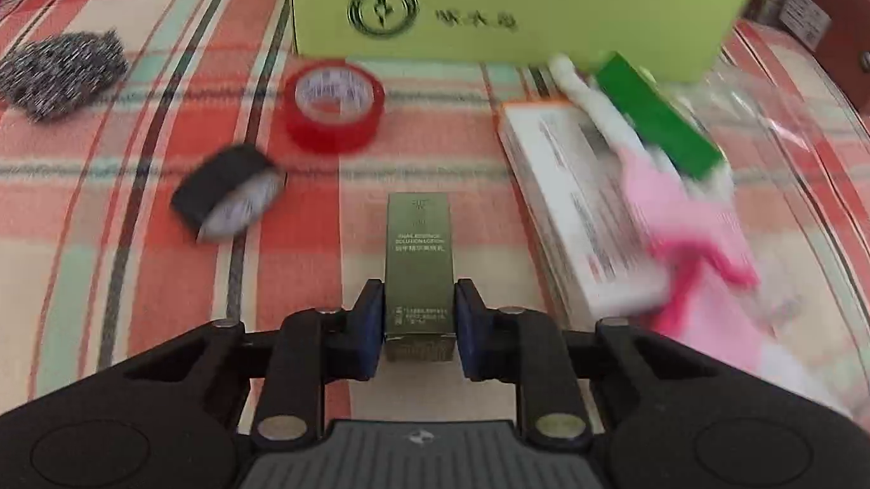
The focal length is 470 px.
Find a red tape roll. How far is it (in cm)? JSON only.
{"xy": [335, 105], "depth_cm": 20.7}
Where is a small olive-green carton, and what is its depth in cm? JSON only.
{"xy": [419, 254], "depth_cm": 14.7}
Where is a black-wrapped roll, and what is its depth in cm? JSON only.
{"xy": [230, 191], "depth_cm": 16.3}
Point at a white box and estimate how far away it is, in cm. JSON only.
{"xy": [579, 203], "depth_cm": 18.2}
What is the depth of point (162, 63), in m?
0.235
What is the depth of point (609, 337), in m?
0.089
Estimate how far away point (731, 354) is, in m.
0.135
